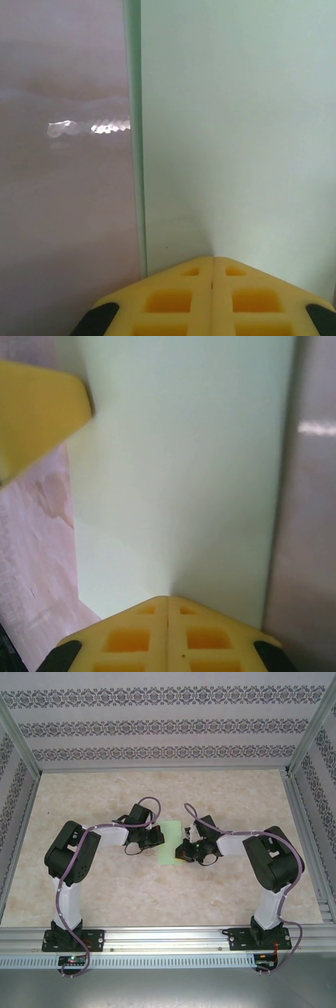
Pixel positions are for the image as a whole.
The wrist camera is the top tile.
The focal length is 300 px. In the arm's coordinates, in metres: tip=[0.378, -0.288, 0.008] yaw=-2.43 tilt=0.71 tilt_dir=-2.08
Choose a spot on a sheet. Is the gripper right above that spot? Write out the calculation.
Sheet: pixel (253, 112)
Spot straight below the gripper: (212, 271)
Gap right in the picture ≈ 0.013 m
Gap up in the picture ≈ 0.048 m
Picture right, in the arm's axes = (cos(yaw), sin(yaw)) = (cos(-2.43), sin(-2.43)) = (-0.757, -0.653)
Picture up, in the arm's axes = (-sin(yaw), cos(yaw)) = (0.653, -0.757)
Move = gap right * picture right + gap up * picture up = 0.013 * (-0.757, -0.653) + 0.048 * (0.653, -0.757) = (0.022, -0.045) m
New position = tip + move = (0.378, -0.288) + (0.022, -0.045) = (0.400, -0.333) m
Length of the move = sqrt(0.022^2 + (-0.045)^2) = 0.050 m
Lined up (within 0.02 m)? 0.050 >= 0.02, so no
